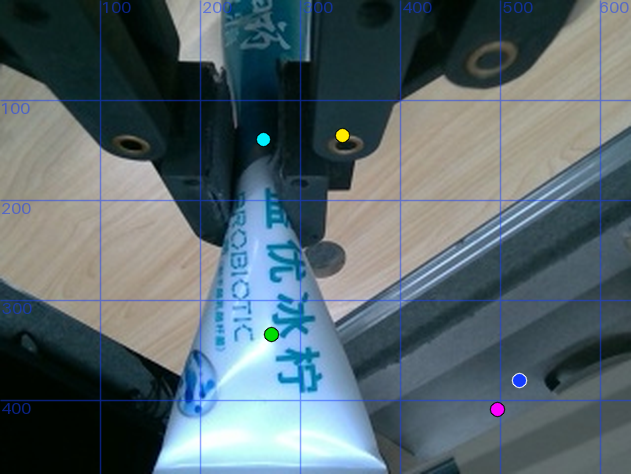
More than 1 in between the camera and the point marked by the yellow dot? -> yes
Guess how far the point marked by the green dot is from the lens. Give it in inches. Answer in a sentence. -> I'd estimate 3.0 in.
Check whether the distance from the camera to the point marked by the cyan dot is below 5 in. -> yes
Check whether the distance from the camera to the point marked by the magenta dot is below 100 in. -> yes
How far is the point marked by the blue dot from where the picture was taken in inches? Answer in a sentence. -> The depth is 66.6 in.
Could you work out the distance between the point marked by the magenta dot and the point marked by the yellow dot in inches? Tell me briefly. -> Somewhere around 79.5 in.
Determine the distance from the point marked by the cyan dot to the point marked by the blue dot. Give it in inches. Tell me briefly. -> Just about 74.3 in.
